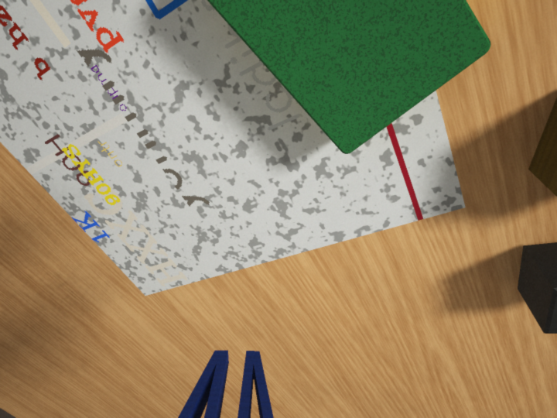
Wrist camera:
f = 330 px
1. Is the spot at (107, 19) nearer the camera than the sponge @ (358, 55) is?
No
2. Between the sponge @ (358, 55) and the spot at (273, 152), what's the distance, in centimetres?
7.4
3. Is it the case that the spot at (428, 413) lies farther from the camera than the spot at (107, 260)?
Yes
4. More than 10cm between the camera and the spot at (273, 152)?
Yes
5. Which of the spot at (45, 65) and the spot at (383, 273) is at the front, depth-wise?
spot at (45, 65)
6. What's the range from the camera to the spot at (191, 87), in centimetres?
17.2
